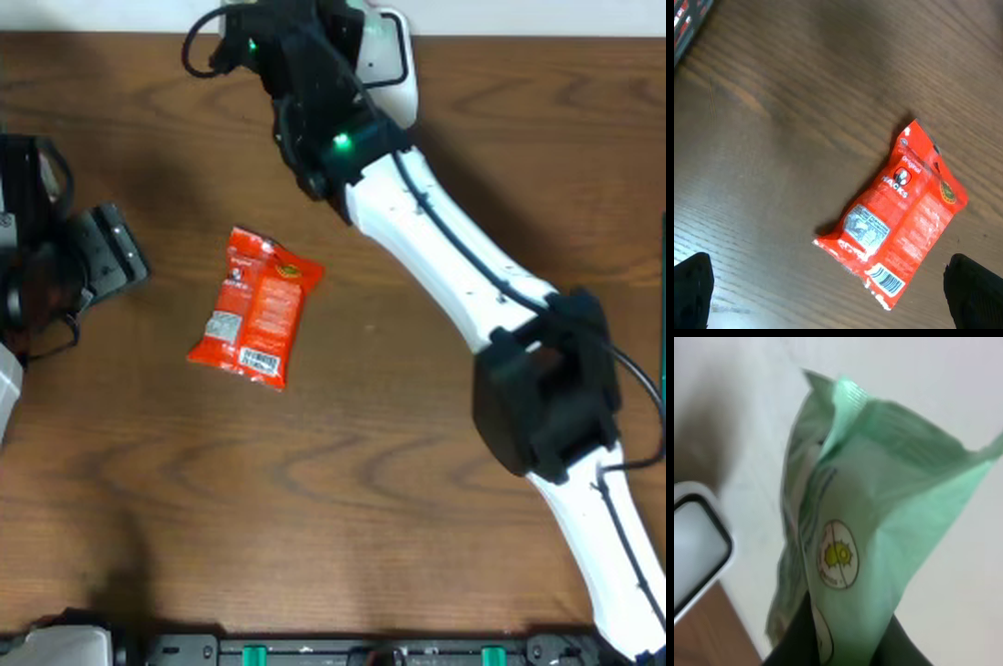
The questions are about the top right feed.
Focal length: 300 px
Estimate the distance from the camera to the red packet located at (893, 214). No need to be exact.
Answer:
Depth: 29 centimeters.
The gripper needs to line up with the red packet located at (893, 214); what side-to-side move does that take? No need to be exact.
Answer:
Roughly 7 centimeters to the right for the red packet located at (893, 214).
